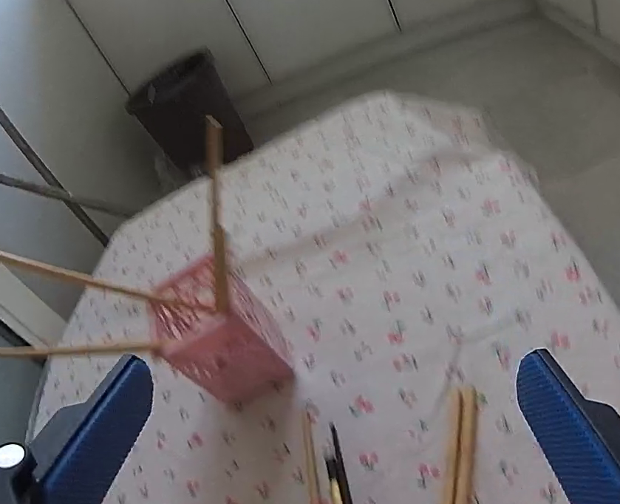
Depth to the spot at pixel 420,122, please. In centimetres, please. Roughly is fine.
52 cm
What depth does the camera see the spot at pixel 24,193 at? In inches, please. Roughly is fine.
29 in
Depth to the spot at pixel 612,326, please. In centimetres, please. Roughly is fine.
27 cm
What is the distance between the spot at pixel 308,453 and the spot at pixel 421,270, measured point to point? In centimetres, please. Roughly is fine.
18 cm
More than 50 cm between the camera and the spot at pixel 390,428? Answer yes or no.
No
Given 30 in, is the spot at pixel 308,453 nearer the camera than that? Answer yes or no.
Yes
